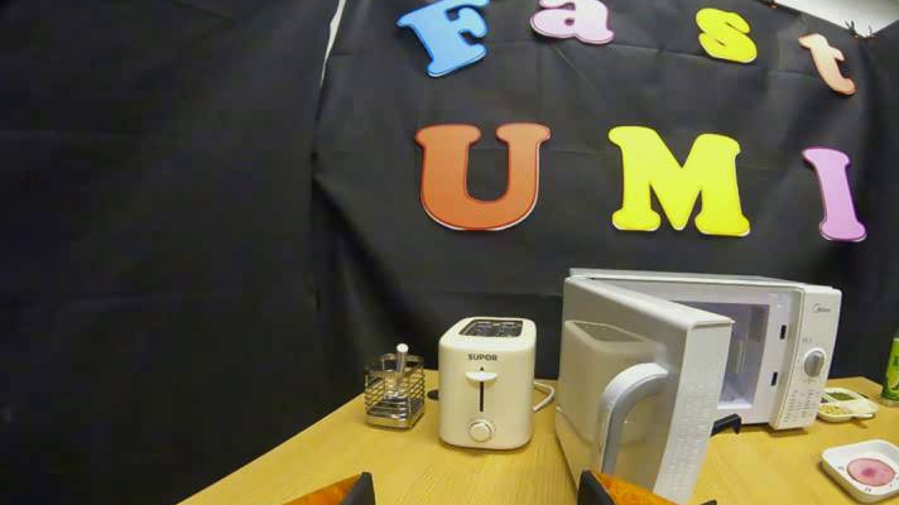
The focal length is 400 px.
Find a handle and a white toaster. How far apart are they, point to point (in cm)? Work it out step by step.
Handle: at (643, 379), depth: about 21.1 cm
White toaster: at (486, 347), depth: about 49.9 cm
Gap in the image plane: about 8.9 cm
Depth gap = 49.9 - 21.1 = 28.8 cm
Total distance = sqrt(gap in the image plane^2 + depth gap^2) = sqrt(8.9^2 + 28.8^2) = 30.1 cm
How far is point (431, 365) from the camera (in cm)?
97.9
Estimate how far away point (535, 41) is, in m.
0.883
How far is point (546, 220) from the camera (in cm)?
92.1
